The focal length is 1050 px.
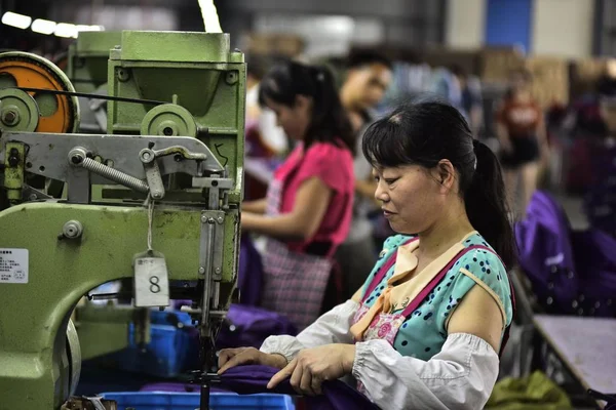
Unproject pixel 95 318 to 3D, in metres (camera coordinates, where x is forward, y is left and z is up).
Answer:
(2.80, 0.56, -0.30)

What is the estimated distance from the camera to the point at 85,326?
279 centimetres

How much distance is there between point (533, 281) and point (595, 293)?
0.27 meters

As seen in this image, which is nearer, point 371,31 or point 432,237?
point 432,237

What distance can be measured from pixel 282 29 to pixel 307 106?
15027 millimetres

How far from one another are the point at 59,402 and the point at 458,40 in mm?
16398

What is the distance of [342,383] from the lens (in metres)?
1.92

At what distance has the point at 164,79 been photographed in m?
2.03

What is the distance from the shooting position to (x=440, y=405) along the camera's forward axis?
6.06 feet

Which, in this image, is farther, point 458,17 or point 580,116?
point 458,17

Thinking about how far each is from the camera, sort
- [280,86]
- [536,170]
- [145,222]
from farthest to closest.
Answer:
[536,170], [280,86], [145,222]

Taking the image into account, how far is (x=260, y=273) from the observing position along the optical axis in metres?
3.66

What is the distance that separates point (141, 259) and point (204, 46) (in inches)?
17.6

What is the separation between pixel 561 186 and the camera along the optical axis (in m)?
13.6

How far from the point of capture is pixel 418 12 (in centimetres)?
1872

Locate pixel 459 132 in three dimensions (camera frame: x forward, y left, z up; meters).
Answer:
(2.08, -0.30, 0.14)

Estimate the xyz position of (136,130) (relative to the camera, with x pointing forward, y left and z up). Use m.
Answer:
(2.04, 0.33, 0.14)

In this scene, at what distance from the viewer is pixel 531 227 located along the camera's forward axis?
14.4 ft

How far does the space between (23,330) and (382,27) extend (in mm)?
17391

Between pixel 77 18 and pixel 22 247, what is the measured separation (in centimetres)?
413

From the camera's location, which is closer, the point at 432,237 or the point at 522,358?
the point at 432,237

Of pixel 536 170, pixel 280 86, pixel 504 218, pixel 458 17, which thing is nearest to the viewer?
pixel 504 218

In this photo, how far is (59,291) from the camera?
184cm
